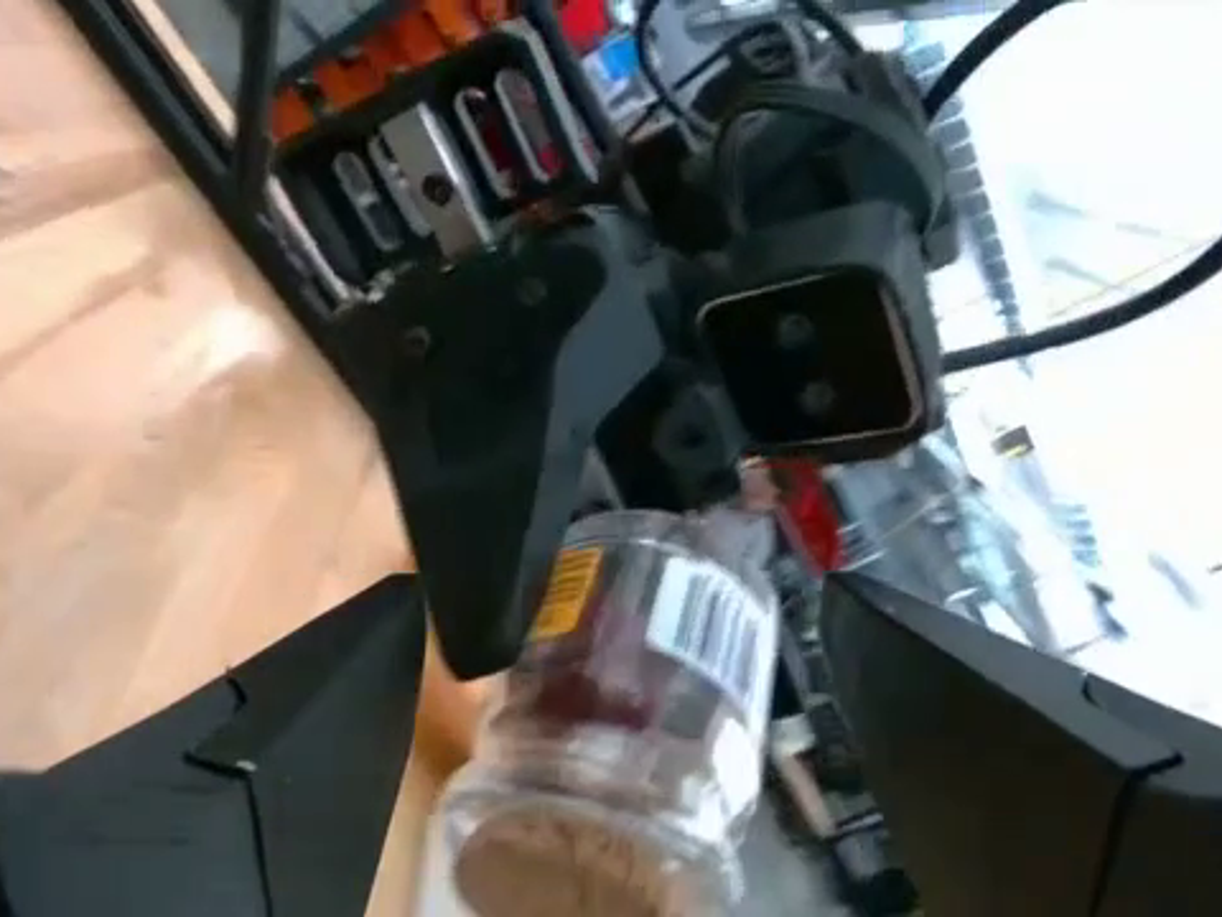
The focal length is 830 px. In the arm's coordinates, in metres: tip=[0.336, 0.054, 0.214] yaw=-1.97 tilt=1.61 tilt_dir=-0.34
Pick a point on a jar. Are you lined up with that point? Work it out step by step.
Jar: at (619, 686)
Spot straight below the gripper: (523, 660)
Gap right in the image ≈ 0.009 m
Gap up in the image ≈ -0.004 m
Image right, in the arm's axes = (cos(yaw), sin(yaw)) = (cos(-1.97), sin(-1.97)) = (-0.389, -0.921)
Image up, in the arm's axes = (-sin(yaw), cos(yaw)) = (0.921, -0.389)
Move = gap right · image right + gap up · image up = 0.009 · (-0.389, -0.921) + (-0.004) · (0.921, -0.389) = (-0.007, -0.007) m
Goal = tip + move = (0.336, 0.054) + (-0.007, -0.007) = (0.329, 0.047) m
Distance to move = √((-0.007)² + (-0.007)²) = 0.010 m
Lined up (within 0.02 m)? 0.010 < 0.02, so yes
